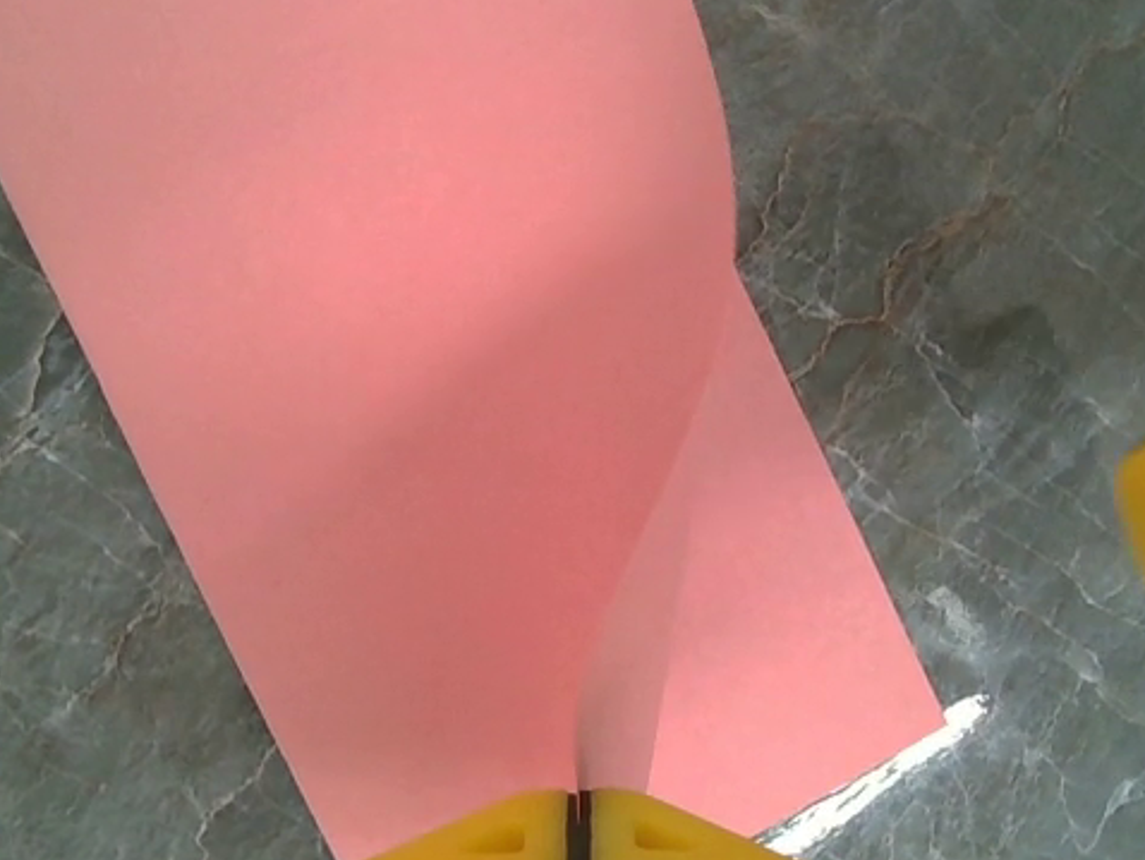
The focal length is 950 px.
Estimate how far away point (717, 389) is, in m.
0.150
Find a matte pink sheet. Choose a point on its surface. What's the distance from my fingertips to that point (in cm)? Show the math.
Where the fingertips would meet: pixel (577, 839), depth: about 9.4 cm
Matte pink sheet: pixel (367, 188), depth: about 14.3 cm
Ahead = object depth - fingertip depth = 14.3 - 9.4 = 4.9 cm
Right of the fingertips: about -3.1 cm
Down from the fingertips: about -8.1 cm
Total distance = sqrt(ahead^2 + right^2 + down^2) = sqrt(4.9^2 + (-3.1)^2 + (-8.1)^2) = 10.0 cm
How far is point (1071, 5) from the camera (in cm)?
16.2
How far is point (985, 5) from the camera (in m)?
0.159
